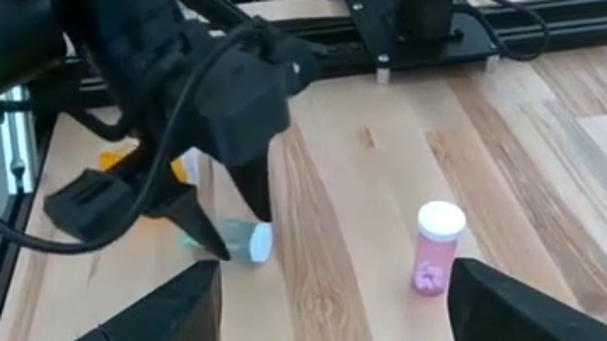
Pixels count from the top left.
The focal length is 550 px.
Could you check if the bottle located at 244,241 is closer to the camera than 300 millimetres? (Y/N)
N

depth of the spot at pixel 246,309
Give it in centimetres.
Approximately 34.5 centimetres.

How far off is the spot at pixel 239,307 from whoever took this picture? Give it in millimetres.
346 millimetres.

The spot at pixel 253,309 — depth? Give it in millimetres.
345 millimetres from the camera.

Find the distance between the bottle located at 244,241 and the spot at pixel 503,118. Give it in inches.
They're about 9.9 inches apart.

